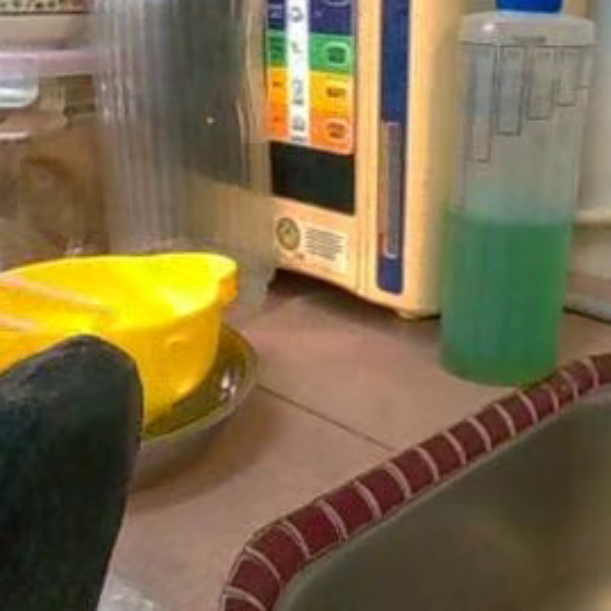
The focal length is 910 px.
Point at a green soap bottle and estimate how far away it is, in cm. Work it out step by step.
Pixel: (507, 171)
Edges: (456, 153), (580, 162)
Apparent size = sqrt((580 - 456)^2 + (162 - 153)^2) = 124 px
Real size: about 5.6 cm
Distance from the camera = focal length * real size / apparent size = 910 * 5.6 / 124 = 41.1 cm
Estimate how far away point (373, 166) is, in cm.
46.0
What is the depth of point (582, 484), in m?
0.46
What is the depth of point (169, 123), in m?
0.49
